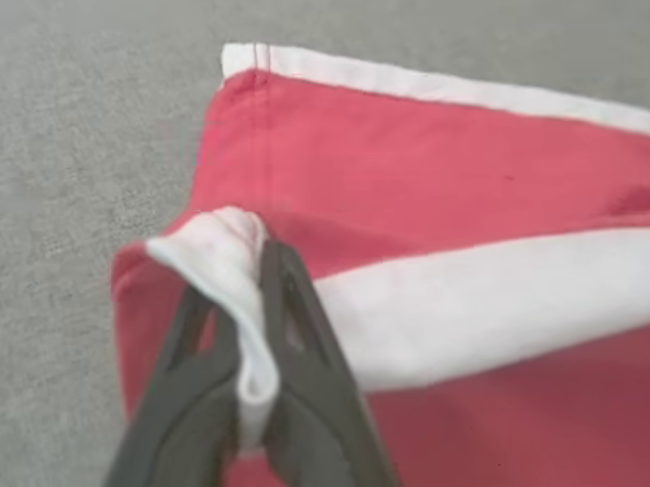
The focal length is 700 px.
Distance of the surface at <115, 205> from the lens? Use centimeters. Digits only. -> 21.8
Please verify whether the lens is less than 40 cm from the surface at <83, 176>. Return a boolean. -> True
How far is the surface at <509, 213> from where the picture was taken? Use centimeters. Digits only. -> 22.5
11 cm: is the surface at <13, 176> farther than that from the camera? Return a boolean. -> True
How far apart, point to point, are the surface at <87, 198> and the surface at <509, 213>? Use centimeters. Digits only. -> 13.4
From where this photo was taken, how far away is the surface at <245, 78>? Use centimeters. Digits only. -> 25.2
